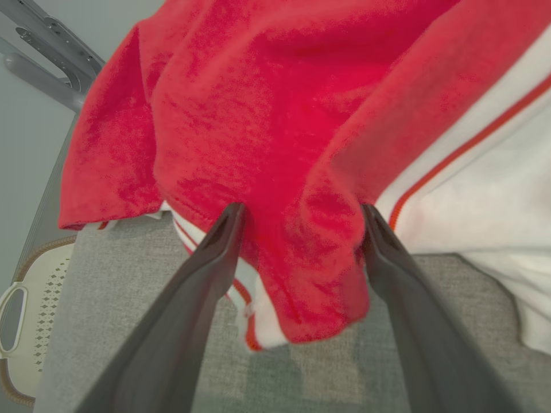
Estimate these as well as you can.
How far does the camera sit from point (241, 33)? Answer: Looking through the camera, point (241, 33) is about 4.3 in away.
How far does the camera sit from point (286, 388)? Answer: Looking through the camera, point (286, 388) is about 4.5 in away.
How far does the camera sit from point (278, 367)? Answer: Looking through the camera, point (278, 367) is about 4.6 in away.
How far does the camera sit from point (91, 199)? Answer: Looking through the camera, point (91, 199) is about 5.7 in away.
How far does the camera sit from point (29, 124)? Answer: Looking through the camera, point (29, 124) is about 23.2 in away.
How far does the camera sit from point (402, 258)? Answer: Looking through the camera, point (402, 258) is about 3.0 in away.
